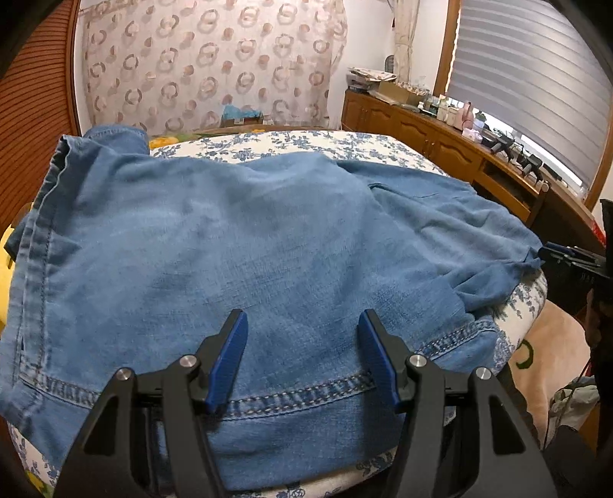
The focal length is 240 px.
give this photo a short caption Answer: denim laid out on floral fabric
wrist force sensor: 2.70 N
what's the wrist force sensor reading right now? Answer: 2.70 N
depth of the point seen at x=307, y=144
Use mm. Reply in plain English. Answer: Estimated at 369mm.
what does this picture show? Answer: a blue denim garment is spread over a white surface with a blue floral pattern, with black gripper fingers in front of it and a wooden cabinet behind.
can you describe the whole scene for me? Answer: a piece of blue denim clothing lies across a white and blue floral surface, with black gripper fingers with blue pads reaching in from the bottom. behind it there's a patterned curtain, and on the right a wooden cabinet cluttered with small items sits below a grey window blind. part of another dark gripper or tool shows at the right edge.
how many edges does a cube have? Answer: 12 edges
